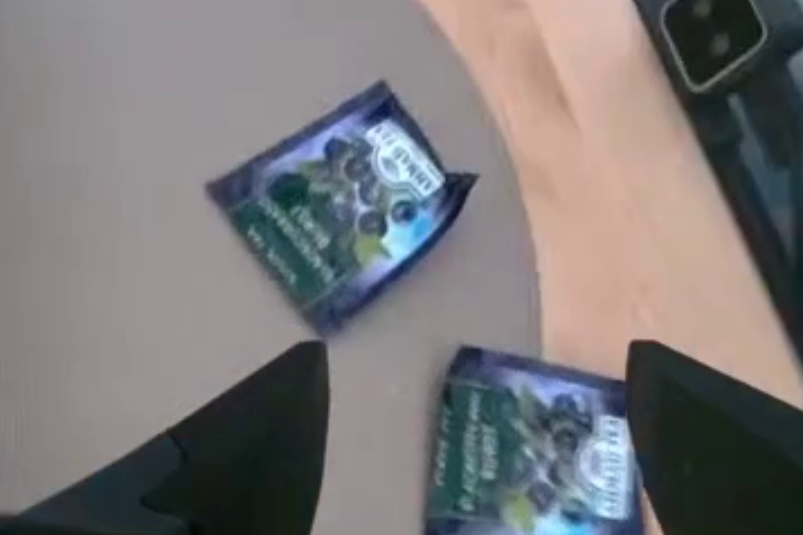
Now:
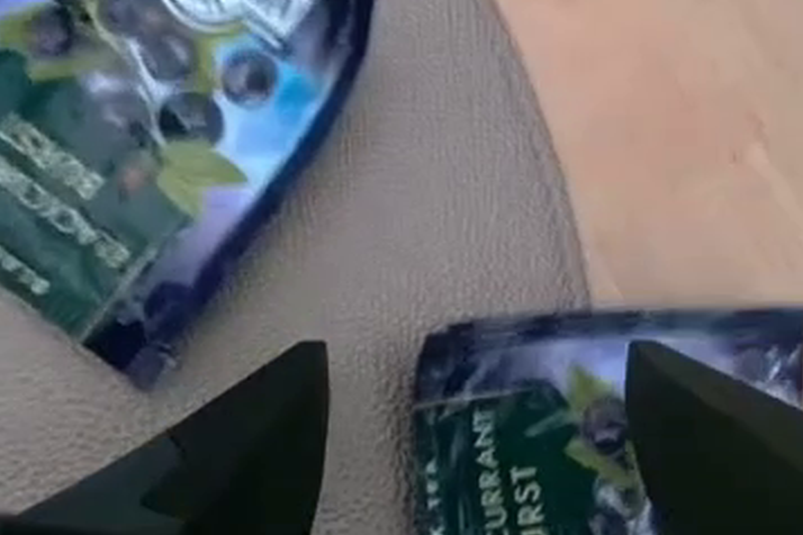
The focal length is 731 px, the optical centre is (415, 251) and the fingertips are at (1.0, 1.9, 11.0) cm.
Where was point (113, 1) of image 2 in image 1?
[352, 164]
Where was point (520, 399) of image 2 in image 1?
[495, 393]
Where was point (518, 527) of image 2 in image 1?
[483, 454]
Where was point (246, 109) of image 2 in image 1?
[399, 225]
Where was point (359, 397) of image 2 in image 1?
[420, 367]
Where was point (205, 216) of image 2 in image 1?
[371, 269]
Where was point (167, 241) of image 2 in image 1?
[352, 275]
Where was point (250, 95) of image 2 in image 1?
[402, 220]
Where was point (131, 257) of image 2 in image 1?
[334, 277]
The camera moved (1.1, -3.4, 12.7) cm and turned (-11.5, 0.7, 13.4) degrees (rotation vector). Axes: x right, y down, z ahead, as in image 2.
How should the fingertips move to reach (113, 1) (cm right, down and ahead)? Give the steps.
Same point in image 1: (352, 164)
Lens distortion: small
With the camera's turn undone = (352, 164) rotated by (11.5, -0.7, -13.4) degrees = (303, 30)
Parallax in x = 303 - 113 = 190 px
Pixels from centre = 303 - 415 = -112 px
Depth = (focal length * move right - pixels from centre * move ahead) / parallax = (731 * 1.1 - (-112) * 12.7) / 190 = (804.1 - (-1422.4)) / 190 = 2226.5 / 190 = 11.7 cm
Right of the camera = (x - centre x) * depth / focal length = (113 - 415) * 11.7 / 731 = -4.8 cm
Down from the camera = (y - centre y) * depth / focal length = (1 - 251) * 11.7 / 731 = -4.0 cm
Offset = (right, down, depth) - fingertips = (-4.8, -4.0, 11.7) - (1.0, 1.9, 11.0) = (-5.8, -5.9, 0.7) cm
Between the fingers? no
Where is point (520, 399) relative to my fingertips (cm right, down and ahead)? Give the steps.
Same point in image 1: (495, 393)
Lens distortion: small
With the camera's turn undone = (495, 393) rotated by (11.5, -0.7, -13.4) degrees = (498, 225)
Parallax in y = 225 - 399 = -174 px
Pixels from centre = 225 - 251 = -26 px
Depth = (focal length * move down - pixels from centre * move ahead) / parallax = (731 * (-3.4) - (-26) * 12.7) / (-174) = (-2485.4 - (-330.2)) / (-174) = -2155.2 / (-174) = 12.4 cm
Right of the camera = (x - centre x) * depth / focal length = (520 - 415) * 12.4 / 731 = 1.8 cm
Down from the camera = (y - centre y) * depth / focal length = (399 - 251) * 12.4 / 731 = 2.5 cm
Offset = (right, down, depth) - fingertips = (1.8, 2.5, 12.4) - (1.0, 1.9, 11.0) = (0.8, 0.6, 1.4) cm
Between the fingers? maybe
